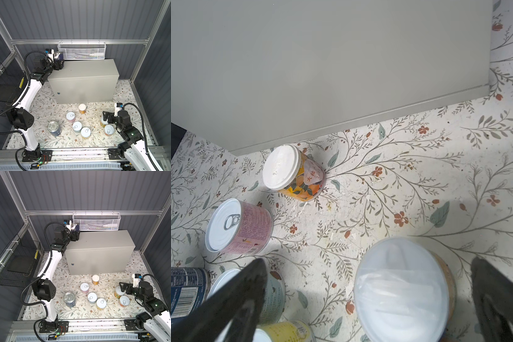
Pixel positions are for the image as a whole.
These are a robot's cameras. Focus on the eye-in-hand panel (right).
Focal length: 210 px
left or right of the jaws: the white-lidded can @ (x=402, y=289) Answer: right
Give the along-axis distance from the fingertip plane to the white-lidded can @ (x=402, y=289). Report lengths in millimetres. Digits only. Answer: 37
